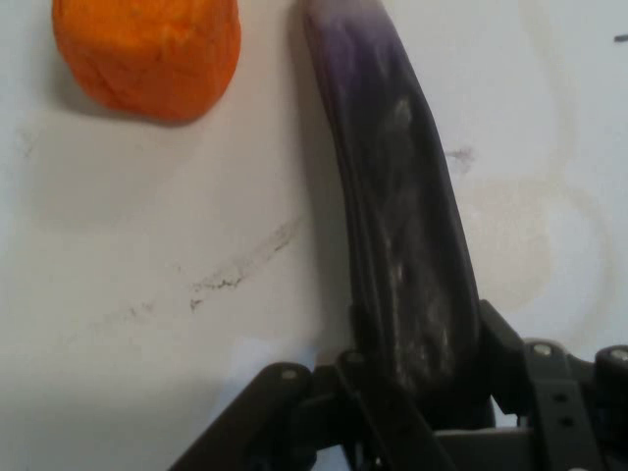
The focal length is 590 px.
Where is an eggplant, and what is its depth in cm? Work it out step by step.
Pixel: (413, 282)
Edges: (346, 203), (450, 186)
Size in pixels = sqrt((450 - 346)^2 + (203 - 186)^2) = 105 px
Real size: about 3.2 cm
Distance from the camera = focal length * real size / size in pixels = 590 * 3.2 / 105 = 18.0 cm
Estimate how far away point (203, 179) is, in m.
0.217
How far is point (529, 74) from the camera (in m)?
0.236
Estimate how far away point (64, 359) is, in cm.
20.3
